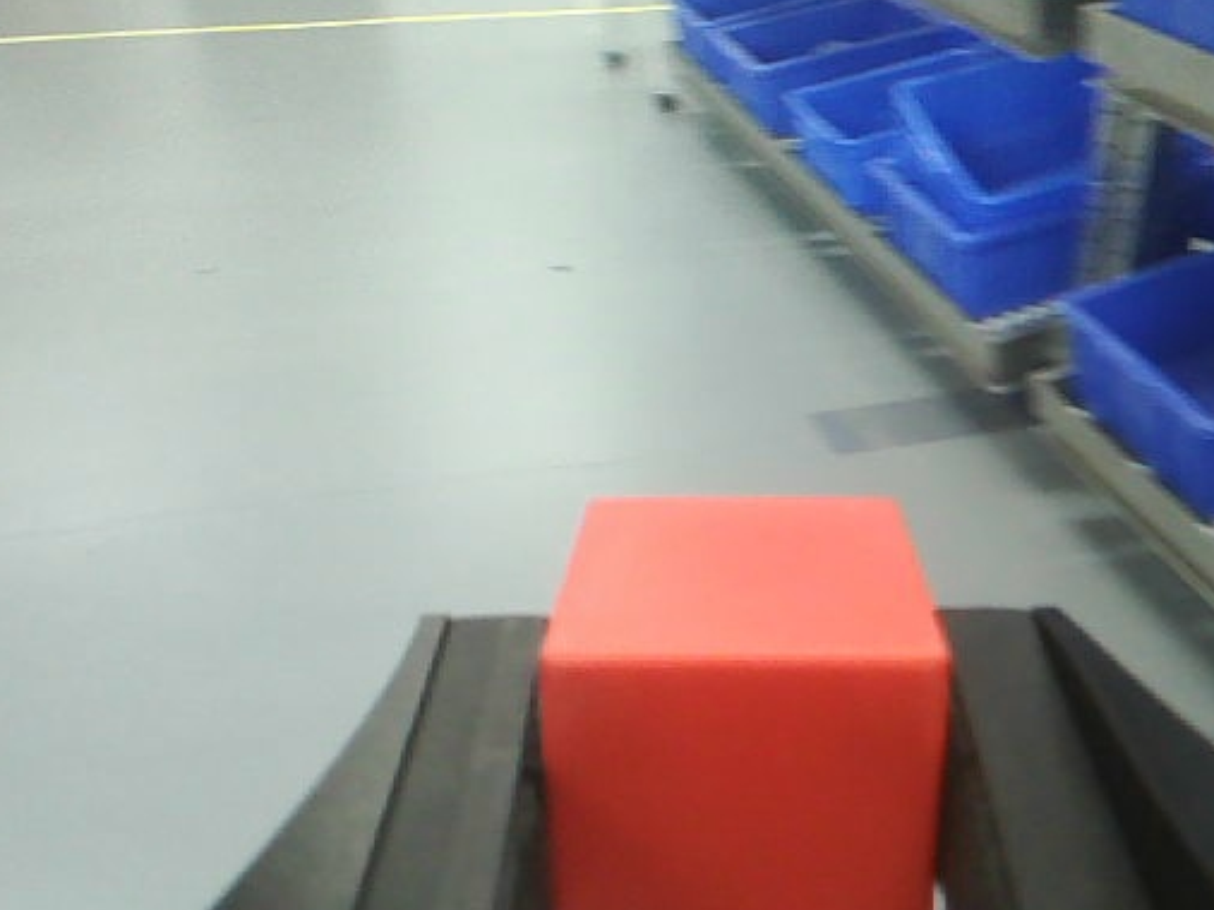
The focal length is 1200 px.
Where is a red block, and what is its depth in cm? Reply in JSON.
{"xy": [747, 651], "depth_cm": 9.6}
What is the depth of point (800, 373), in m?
2.091
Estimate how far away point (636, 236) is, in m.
2.575
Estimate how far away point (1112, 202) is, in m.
1.661
